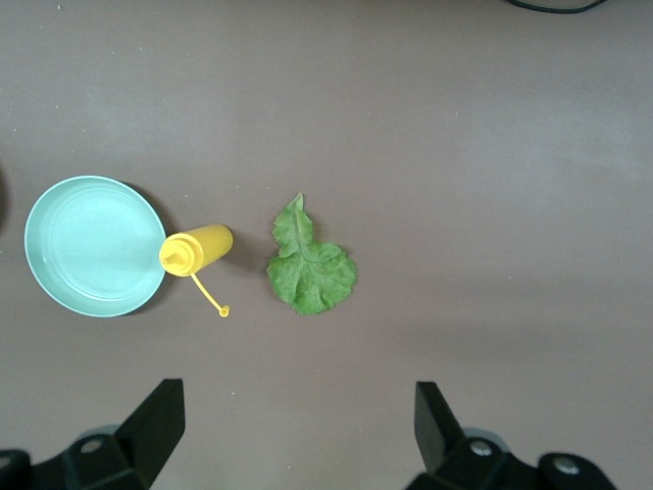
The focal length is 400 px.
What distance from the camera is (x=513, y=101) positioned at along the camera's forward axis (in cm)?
52.8

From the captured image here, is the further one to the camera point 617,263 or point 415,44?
point 617,263

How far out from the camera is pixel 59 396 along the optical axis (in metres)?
0.606

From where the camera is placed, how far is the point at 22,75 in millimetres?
531

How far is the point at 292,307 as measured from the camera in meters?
0.576

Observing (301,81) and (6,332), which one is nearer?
(301,81)

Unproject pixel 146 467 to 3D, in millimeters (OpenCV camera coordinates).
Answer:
(-56, 67, 119)

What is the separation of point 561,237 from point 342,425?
0.426 m

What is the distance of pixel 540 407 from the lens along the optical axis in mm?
598

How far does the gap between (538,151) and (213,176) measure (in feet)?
1.472

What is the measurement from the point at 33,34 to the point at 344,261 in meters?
0.517

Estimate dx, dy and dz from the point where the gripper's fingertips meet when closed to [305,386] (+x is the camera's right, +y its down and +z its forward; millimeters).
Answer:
(-25, 152, 434)

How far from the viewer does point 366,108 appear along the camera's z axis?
532 millimetres

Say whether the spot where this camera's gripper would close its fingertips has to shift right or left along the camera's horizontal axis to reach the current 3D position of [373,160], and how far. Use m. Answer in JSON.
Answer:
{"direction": "right", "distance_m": 0.073}

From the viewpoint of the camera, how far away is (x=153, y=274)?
0.558 m

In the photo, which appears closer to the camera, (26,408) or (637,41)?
(637,41)

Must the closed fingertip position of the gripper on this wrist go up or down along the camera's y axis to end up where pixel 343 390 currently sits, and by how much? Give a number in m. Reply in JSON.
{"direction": "down", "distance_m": 0.158}

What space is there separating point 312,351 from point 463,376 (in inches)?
9.05

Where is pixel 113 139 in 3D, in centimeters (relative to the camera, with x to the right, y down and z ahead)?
(-29.8, -14.9, 54.2)

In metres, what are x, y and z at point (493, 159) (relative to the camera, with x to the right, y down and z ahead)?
(0.226, -0.120, 0.541)

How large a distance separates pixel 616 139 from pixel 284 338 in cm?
54.2

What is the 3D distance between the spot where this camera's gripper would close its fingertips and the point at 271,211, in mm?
413

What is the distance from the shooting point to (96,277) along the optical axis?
0.567 meters

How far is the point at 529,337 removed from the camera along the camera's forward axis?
0.580 metres

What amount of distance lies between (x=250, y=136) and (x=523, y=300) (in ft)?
1.490
